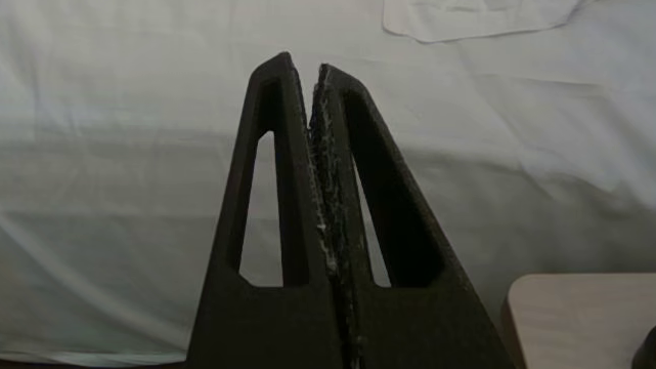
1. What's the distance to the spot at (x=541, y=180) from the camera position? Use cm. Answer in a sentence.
It's about 41.0 centimetres away.
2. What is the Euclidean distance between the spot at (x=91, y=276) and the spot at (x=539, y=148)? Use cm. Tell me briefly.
~30.0 centimetres
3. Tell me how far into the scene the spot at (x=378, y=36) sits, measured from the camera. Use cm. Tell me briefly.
Roughly 42.2 centimetres from the viewpoint.
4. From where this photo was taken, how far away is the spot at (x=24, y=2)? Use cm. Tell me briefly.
Depth: 42.6 centimetres.
